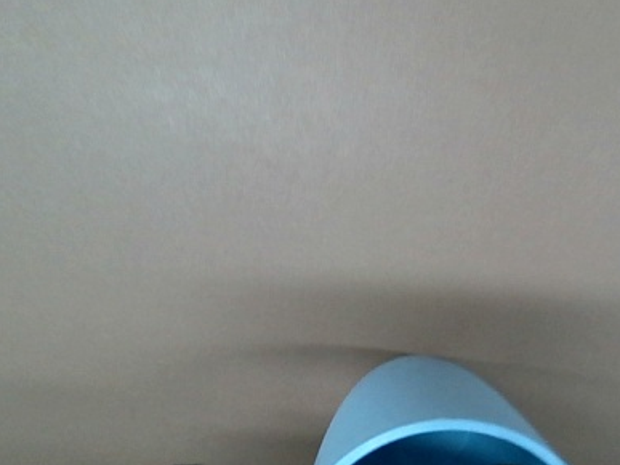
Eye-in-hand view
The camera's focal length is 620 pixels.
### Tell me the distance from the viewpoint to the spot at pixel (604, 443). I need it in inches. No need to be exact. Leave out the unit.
10

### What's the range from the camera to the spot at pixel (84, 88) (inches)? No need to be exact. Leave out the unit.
10

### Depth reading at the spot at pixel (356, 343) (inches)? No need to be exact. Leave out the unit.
10

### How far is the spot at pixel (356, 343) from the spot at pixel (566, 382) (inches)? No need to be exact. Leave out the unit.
3

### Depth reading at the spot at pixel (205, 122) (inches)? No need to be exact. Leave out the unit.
10

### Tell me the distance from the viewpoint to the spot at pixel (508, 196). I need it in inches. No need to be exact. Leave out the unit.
9

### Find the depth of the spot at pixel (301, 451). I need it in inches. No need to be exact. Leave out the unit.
10

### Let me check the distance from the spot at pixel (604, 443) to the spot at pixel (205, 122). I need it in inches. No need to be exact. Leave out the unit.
8

